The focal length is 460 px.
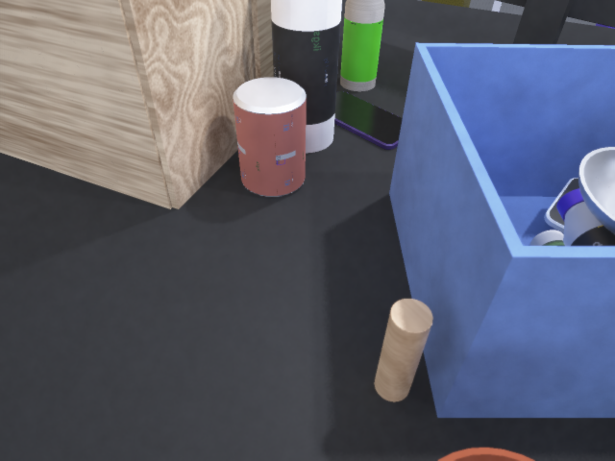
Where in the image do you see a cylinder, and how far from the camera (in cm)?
[403, 348], 29.4 cm

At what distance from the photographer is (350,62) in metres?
0.68

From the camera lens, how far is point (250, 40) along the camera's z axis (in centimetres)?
53.3

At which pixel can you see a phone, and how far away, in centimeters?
(367,120), 62.5 centimeters

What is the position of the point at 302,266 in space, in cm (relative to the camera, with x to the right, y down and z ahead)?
(-0.5, 3.4, 44.0)

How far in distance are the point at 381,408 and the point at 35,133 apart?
46.5 centimetres

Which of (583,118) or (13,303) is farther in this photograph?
(583,118)

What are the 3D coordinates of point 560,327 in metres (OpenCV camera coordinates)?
(0.142, 0.054, 0.257)

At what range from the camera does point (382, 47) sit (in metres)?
0.83

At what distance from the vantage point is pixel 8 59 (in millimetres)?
451

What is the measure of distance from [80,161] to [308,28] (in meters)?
0.29

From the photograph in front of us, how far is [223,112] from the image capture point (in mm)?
525

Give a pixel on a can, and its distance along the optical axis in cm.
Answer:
[271,135], 45.6 cm

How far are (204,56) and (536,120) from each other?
33.5 centimetres

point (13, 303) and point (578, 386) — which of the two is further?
point (13, 303)

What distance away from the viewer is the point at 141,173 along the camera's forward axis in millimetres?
478

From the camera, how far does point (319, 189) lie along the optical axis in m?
0.53

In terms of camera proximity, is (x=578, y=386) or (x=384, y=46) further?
(x=384, y=46)

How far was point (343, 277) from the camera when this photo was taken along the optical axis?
0.43 meters

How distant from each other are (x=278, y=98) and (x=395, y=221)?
0.575ft
